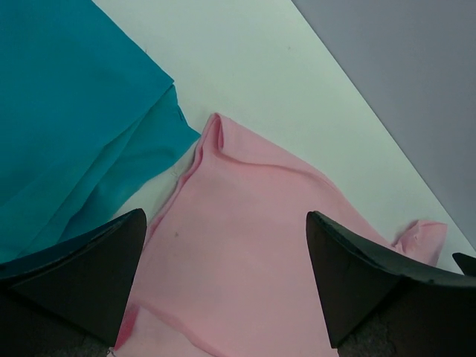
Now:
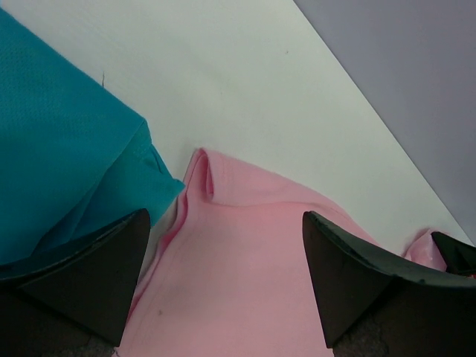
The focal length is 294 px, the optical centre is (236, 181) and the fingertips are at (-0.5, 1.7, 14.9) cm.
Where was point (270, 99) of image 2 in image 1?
[273, 84]
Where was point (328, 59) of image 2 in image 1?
[326, 57]
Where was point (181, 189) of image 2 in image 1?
[198, 138]
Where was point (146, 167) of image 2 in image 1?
[172, 119]
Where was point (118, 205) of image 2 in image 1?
[151, 142]
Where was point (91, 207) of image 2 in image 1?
[131, 141]
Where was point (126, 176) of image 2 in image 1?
[158, 122]
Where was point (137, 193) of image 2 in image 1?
[165, 135]
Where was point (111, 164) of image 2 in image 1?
[147, 111]
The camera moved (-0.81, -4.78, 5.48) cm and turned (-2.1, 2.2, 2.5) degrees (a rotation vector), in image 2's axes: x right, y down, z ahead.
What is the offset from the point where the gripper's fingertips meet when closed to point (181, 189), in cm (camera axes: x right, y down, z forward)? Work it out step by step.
In image 1: (198, 138)
Lens distortion: small
Corrected for the turn = (198, 138) rotated by (2.1, -2.2, -2.5) degrees = (184, 129)
Disparity in y = 129 - 189 = -60 px
Pixels from centre = 129 - 181 = -52 px
Depth = (focal length * move down - pixels from centre * move ahead) / disparity = (294 * (-4.78) - (-52) * 5.48) / (-60) = (-1405.32 - (-284.96)) / (-60) = -1120.36 / (-60) = 18.7 cm
Right of the camera = (x - centre x) * depth / focal length = (181 - 236) * 18.7 / 294 = -3.5 cm
Down from the camera = (y - centre y) * depth / focal length = (189 - 181) * 18.7 / 294 = 0.5 cm
From the fingertips = (right, down, depth) - fingertips = (-3.5, 0.5, 18.7) - (-0.5, 1.7, 14.9) = (-3.0, -1.2, 3.8) cm
Between the fingers? no
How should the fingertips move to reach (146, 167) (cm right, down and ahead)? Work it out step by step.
In image 1: (172, 119)
Lens distortion: small
Corrected for the turn = (172, 119) rotated by (2.1, -2.2, -2.5) degrees = (157, 110)
Disparity in y = 110 - 167 = -57 px
Pixels from centre = 110 - 181 = -71 px
Depth = (focal length * move down - pixels from centre * move ahead) / disparity = (294 * (-4.78) - (-71) * 5.48) / (-57) = (-1405.32 - (-389.08)) / (-57) = -1016.24 / (-57) = 17.8 cm
Right of the camera = (x - centre x) * depth / focal length = (146 - 236) * 17.8 / 294 = -5.4 cm
Down from the camera = (y - centre y) * depth / focal length = (167 - 181) * 17.8 / 294 = -0.8 cm
From the fingertips = (right, down, depth) - fingertips = (-5.4, -0.8, 17.8) - (-0.5, 1.7, 14.9) = (-4.9, -2.5, 2.9) cm
Between the fingers? no
